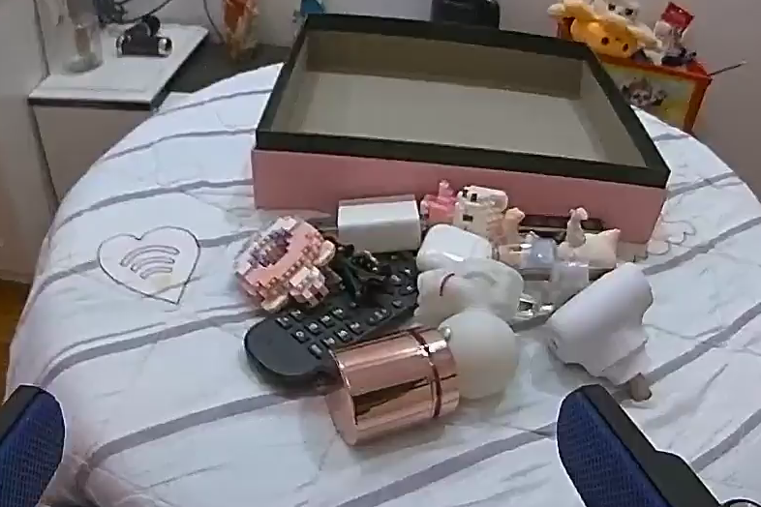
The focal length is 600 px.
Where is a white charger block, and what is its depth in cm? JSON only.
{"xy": [379, 223], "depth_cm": 35.5}
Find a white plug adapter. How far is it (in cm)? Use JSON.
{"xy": [601, 323], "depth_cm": 27.1}
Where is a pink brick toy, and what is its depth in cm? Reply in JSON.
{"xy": [282, 264], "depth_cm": 32.1}
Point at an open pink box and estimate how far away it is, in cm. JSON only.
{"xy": [416, 172], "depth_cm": 37.2}
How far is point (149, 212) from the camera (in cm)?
39.4
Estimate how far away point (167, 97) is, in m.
1.198
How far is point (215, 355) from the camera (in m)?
0.301
